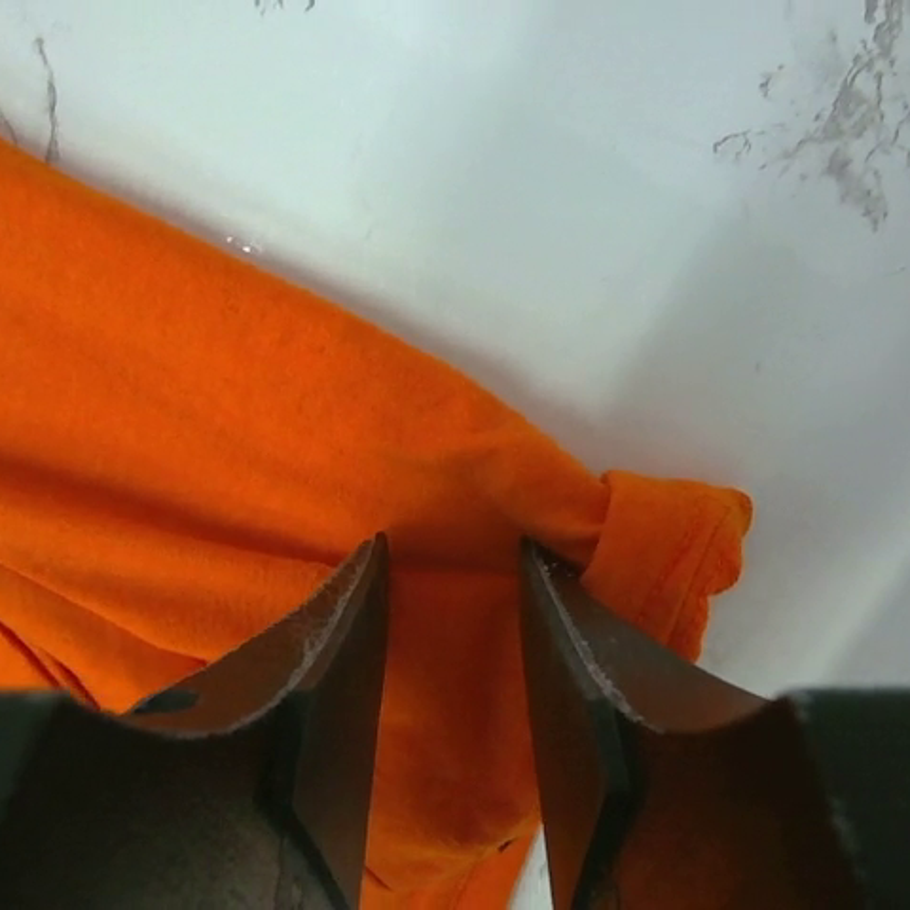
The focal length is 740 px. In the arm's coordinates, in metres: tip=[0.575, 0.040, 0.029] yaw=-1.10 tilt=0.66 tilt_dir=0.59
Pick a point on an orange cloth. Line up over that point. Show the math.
Orange cloth: pixel (129, 440)
Going straight down, the gripper lands at: (452, 558)
Error right in the picture ≈ -0.066 m
Error up in the picture ≈ 0.024 m
Picture right, in the arm's axes = (cos(yaw), sin(yaw)) = (cos(-1.10), sin(-1.10)) = (0.454, -0.891)
Picture up, in the arm's axes = (-sin(yaw), cos(yaw)) = (0.891, 0.454)
Move = error right · picture right + error up · picture up = -0.066 · (0.454, -0.891) + 0.024 · (0.891, 0.454) = (-0.009, 0.070) m
Goal = tip + move = (0.575, 0.040) + (-0.009, 0.070) = (0.566, 0.110) m
Distance to move = √((-0.009)² + 0.070²) = 0.071 m
Lined up already (within 0.02 m)? 0.071 ≥ 0.02, so no
